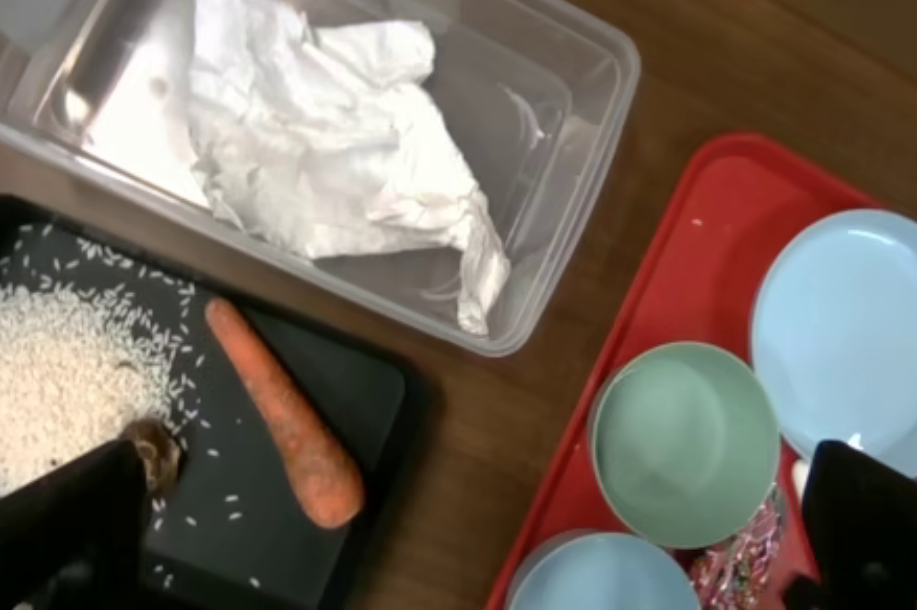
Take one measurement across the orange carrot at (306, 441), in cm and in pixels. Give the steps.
Physical size ≈ 13.0 cm
Endpoints: (243, 317), (346, 520)
Size in pixels = √((346 - 243)² + (520 - 317)²) = 228 px
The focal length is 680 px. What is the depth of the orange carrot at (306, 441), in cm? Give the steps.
Depth = focal length · physical size / size in pixels = 680 · 13.0 / 228 = 38.8 cm
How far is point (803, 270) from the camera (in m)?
0.473
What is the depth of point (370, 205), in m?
0.412
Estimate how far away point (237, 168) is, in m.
0.403
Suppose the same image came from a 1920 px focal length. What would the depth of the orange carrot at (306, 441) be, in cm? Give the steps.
Depth = focal length · physical size / size in pixels = 1920 · 13.0 / 228 = 109.5 cm
